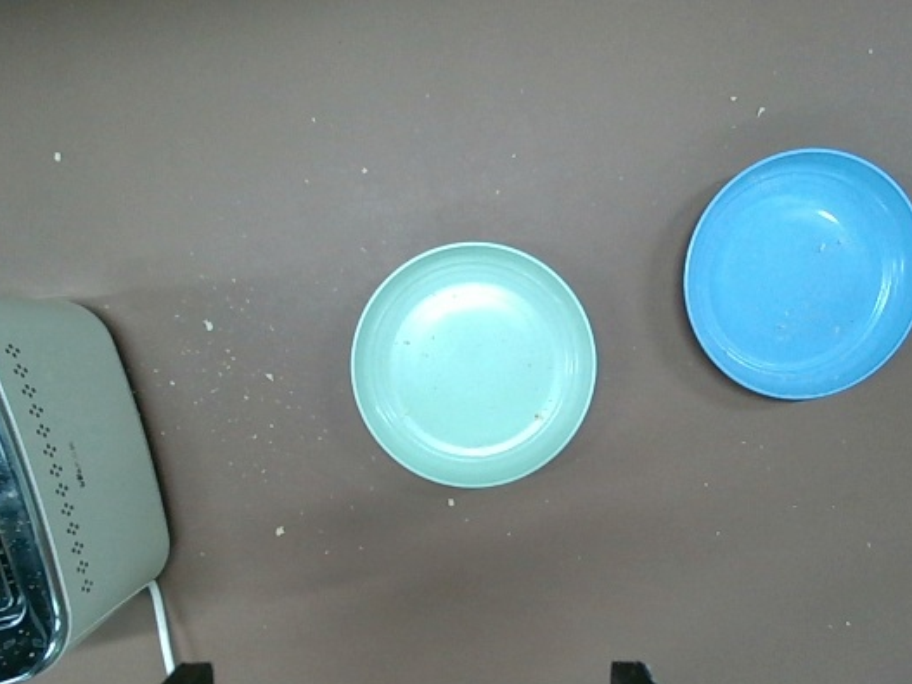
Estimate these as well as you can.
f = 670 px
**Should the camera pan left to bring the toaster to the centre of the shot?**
Yes

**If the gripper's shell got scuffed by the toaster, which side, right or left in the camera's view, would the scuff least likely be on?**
Right

